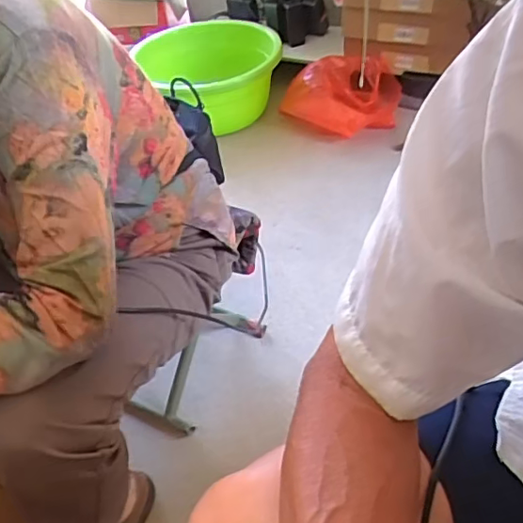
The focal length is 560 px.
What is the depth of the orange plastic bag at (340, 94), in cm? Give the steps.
Edge pixels: (283, 98), (400, 98)
Actual size ~ 31.1 cm
Size in the image = 400 - 283 = 117 px
Depth = focal length * actual size / size in the image = 560 * 31.1 / 117 = 148.9 cm
